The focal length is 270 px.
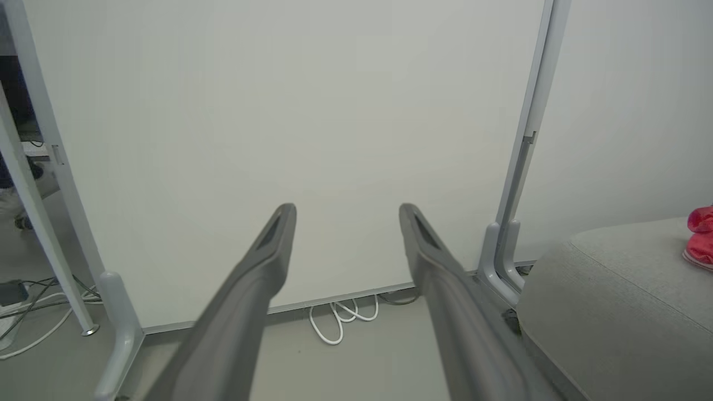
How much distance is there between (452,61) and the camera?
1.883ft

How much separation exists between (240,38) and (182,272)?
0.49m

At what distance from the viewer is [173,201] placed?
20.89 inches

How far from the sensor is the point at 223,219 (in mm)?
570

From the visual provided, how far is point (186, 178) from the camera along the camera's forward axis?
20.54 inches

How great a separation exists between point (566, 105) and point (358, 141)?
1.860 feet

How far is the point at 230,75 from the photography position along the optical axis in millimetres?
479

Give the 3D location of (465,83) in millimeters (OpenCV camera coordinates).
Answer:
(245, -242, 600)

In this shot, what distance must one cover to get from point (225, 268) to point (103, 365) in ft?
1.25

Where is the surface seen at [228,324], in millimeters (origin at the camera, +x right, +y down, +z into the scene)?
(-29, 31, 62)

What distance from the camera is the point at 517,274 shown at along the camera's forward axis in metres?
0.83

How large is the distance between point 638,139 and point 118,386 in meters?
1.48

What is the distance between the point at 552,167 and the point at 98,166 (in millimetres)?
1065

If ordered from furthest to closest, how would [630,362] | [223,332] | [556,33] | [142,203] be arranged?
[556,33] → [142,203] → [630,362] → [223,332]

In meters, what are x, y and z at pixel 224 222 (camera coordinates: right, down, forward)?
(-0.275, 0.064, 0.572)

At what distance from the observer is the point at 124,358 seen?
54.9 centimetres

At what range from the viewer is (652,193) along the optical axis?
926 millimetres

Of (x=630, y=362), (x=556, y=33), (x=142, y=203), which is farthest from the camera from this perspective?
(x=556, y=33)

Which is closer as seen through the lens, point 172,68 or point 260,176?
point 172,68

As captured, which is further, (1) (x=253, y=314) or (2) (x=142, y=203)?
(2) (x=142, y=203)

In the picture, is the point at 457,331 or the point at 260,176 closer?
the point at 457,331

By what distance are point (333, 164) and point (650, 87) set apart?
944 mm

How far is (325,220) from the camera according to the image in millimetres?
633
